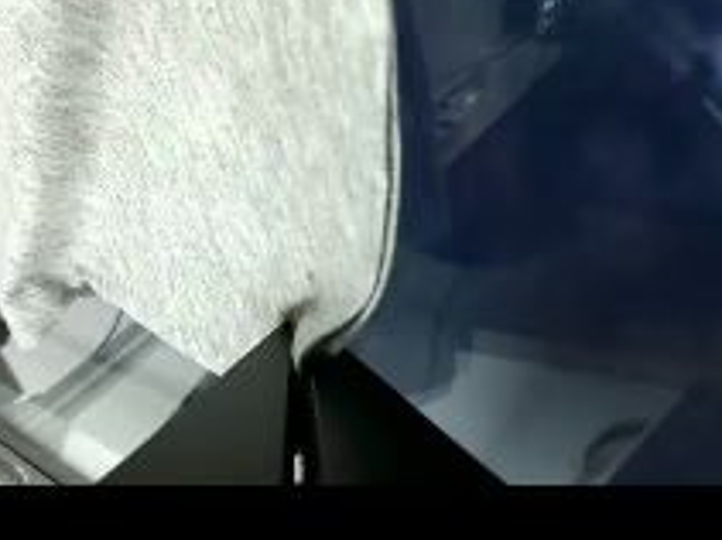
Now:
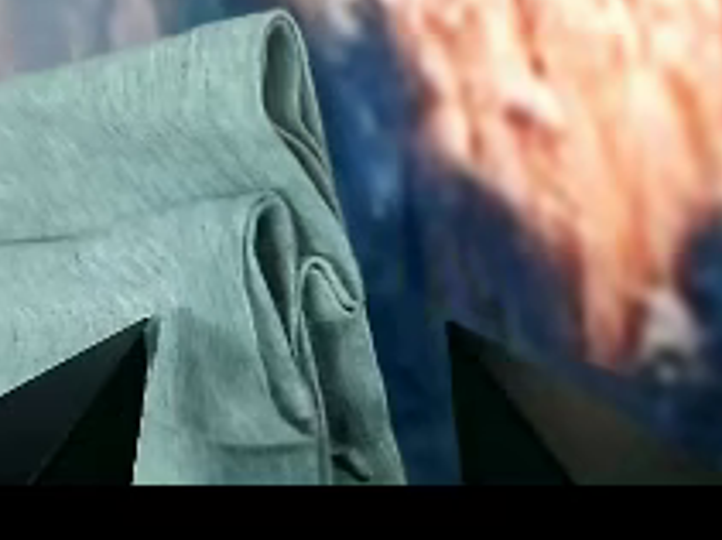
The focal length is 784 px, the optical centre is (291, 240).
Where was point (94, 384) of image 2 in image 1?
on the gripper
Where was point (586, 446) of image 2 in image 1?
on the gripper
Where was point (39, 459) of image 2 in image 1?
on the gripper
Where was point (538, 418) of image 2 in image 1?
on the gripper
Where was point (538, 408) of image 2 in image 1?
on the gripper
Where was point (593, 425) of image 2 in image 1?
on the gripper
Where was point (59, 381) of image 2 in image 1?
on the gripper
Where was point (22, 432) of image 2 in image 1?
on the gripper
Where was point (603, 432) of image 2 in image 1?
on the gripper
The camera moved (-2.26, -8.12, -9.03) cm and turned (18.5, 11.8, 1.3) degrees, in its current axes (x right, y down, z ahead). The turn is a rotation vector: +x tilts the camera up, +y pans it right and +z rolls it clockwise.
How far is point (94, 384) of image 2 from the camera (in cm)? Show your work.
Match in image 1: it moves with the camera, so can't triangulate
Estimated depth ≈ 15.5 cm
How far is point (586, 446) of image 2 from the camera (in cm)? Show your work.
Match in image 1: it moves with the camera, so can't triangulate
Estimated depth ≈ 13.2 cm
